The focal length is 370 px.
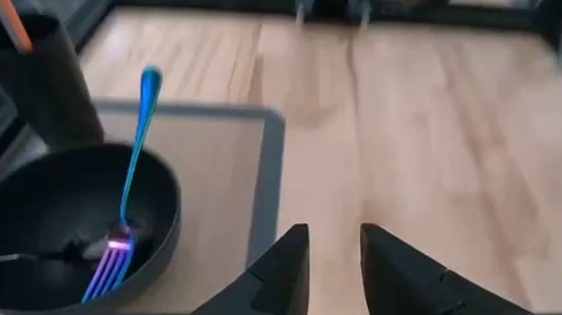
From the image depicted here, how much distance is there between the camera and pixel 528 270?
32.6 cm

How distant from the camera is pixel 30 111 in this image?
1.208 feet

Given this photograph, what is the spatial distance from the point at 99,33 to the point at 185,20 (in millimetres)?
130

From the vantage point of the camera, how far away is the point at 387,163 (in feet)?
1.362

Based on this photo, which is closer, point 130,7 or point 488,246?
point 488,246

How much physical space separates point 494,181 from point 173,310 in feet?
1.165

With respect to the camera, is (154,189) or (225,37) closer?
(154,189)

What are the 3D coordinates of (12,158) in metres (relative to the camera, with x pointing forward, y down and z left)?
(0.415, 0.002, 0.289)

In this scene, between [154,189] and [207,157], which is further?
[207,157]

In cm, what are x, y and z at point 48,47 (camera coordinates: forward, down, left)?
(33.4, -9.4, 19.9)

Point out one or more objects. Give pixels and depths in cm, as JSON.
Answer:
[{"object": "straw", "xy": [4, 10], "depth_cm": 28.3}, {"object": "bowl", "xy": [48, 203], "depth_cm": 32.0}, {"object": "cup", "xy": [43, 84], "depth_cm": 34.8}, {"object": "fork", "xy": [119, 245], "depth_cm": 31.6}]

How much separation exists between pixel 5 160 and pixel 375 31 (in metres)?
0.539

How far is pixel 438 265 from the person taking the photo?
74mm

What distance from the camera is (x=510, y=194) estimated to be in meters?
0.388

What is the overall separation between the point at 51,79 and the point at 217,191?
0.180m

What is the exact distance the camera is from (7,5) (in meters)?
0.282

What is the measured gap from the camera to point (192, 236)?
34.8 cm

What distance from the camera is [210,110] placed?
47.2 cm
